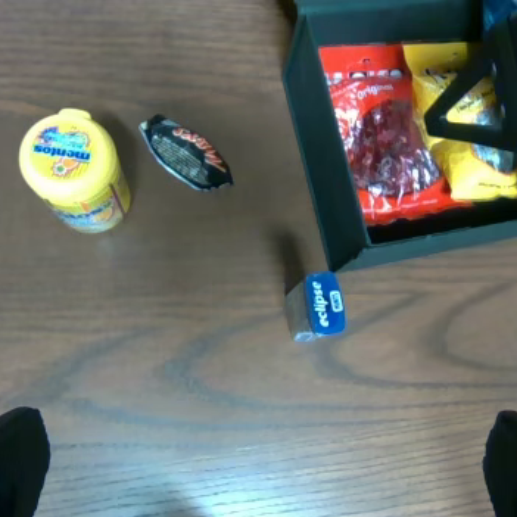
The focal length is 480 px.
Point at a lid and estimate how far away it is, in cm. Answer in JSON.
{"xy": [68, 146], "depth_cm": 28.3}
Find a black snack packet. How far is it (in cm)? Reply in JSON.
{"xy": [186, 153], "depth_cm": 37.5}
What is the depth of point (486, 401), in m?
0.380
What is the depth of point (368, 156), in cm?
37.2
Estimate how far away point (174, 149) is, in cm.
37.3
